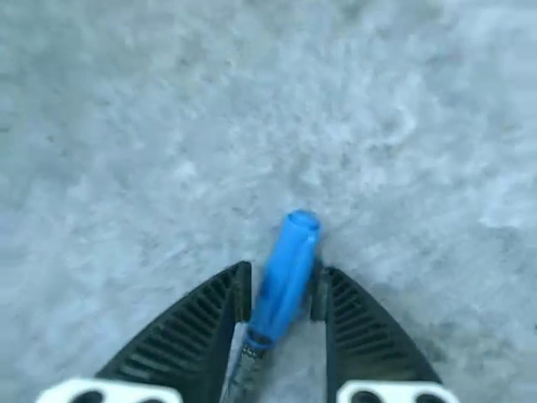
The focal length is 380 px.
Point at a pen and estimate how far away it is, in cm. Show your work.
Pixel: (290, 248)
Endpoints: (256, 303), (295, 317)
Apparent size = √((295 − 256)² + (317 − 303)²) = 41 px
Real size ≈ 1.3 cm
Depth = focal length × real size / apparent size = 380 × 1.3 / 41 = 12.0 cm
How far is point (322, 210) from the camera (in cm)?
11.5
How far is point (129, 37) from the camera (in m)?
0.109
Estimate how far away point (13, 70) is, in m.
0.118
